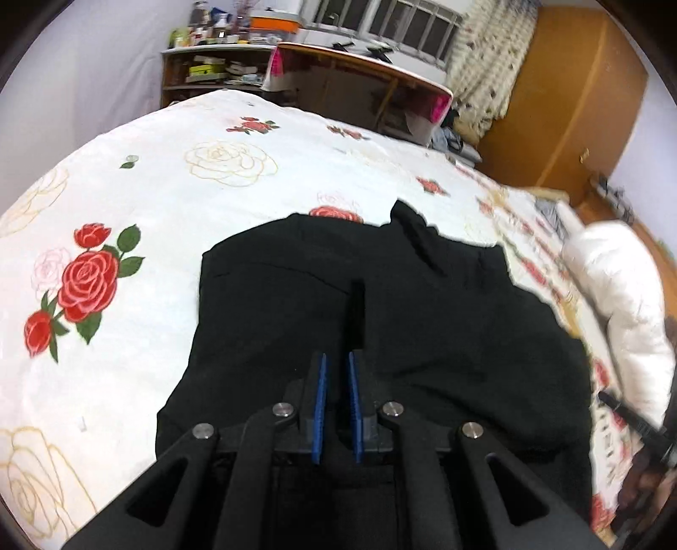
range to the large black garment at column 423, row 305 ... 9.8 inches.
the rose-printed bedsheet at column 212, row 203 depth value ... 12.7 inches.
farther from lens, pixel column 268, row 431 or pixel column 130, row 372 ... Pixel column 130, row 372.
closest between pixel column 399, row 340 and pixel column 287, row 413 ... Pixel column 287, row 413.
pixel column 495, row 351 observed depth ... 9.3 inches.
farther from camera (pixel column 388, row 228 vs pixel column 367, row 395) ... Pixel column 388, row 228.
